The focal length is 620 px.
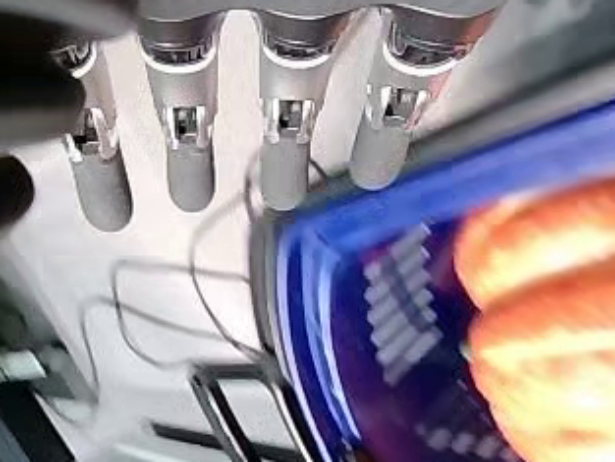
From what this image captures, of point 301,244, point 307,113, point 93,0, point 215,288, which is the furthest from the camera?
point 215,288

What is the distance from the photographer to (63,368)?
1234mm

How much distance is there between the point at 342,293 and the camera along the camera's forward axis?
13.16 inches

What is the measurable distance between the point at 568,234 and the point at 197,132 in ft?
0.80

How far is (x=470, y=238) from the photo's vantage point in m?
0.39

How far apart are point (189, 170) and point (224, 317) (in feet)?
2.41

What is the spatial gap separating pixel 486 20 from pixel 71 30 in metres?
0.07

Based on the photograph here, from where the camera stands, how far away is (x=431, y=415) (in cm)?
40.7

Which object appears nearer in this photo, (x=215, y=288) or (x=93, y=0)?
(x=93, y=0)

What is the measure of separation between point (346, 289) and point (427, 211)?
0.07m

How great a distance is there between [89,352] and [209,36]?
1.12 metres

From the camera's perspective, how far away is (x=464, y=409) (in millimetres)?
422

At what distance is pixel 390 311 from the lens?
36.8cm

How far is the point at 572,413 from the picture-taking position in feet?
1.06

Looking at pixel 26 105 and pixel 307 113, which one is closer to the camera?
pixel 26 105

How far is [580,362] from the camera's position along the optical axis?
0.32 meters

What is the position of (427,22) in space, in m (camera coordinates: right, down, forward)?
(0.018, -0.032, 0.108)

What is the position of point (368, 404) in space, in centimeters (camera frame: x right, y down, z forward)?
(3.7, 10.2, 36.3)

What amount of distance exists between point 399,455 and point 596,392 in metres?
0.12

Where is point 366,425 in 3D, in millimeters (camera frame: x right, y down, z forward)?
(36, 116, 362)

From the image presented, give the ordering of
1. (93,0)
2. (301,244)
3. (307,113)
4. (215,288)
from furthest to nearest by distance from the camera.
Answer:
1. (215,288)
2. (301,244)
3. (307,113)
4. (93,0)

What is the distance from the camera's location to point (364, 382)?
359mm
